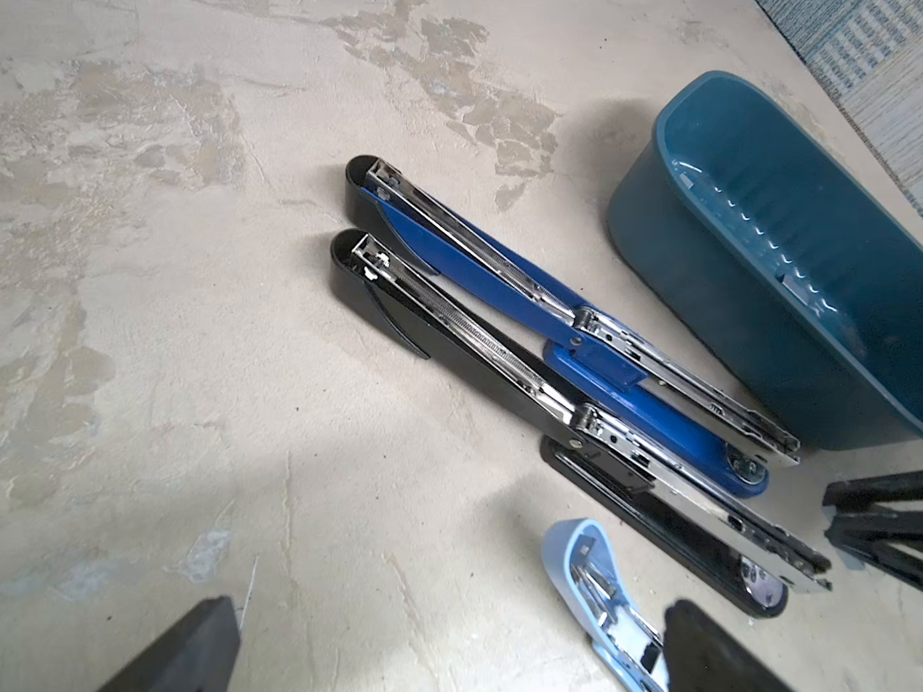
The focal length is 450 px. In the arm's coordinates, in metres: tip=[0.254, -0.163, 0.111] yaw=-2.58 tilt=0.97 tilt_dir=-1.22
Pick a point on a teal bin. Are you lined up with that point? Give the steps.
Teal bin: pixel (790, 301)
Going straight down, the gripper lands at: (366, 622)
Offset right in the picture ~ 0.206 m
Offset up in the picture ~ 0.141 m
Picture right, in the arm's axes = (cos(yaw), sin(yaw)) = (cos(-2.58), sin(-2.58)) = (-0.846, -0.533)
Picture up, in the arm's axes = (-sin(yaw), cos(yaw)) = (0.533, -0.846)
Move = offset right * picture right + offset up * picture up = 0.206 * (-0.846, -0.533) + 0.141 * (0.533, -0.846) = (-0.099, -0.229) m
New position = tip + move = (0.254, -0.163) + (-0.099, -0.229) = (0.155, -0.392) m
Length of the move = sqrt((-0.099)**2 + (-0.229)**2) = 0.249 m
Lined up (within 0.02 m)? 0.249 >= 0.02, so no
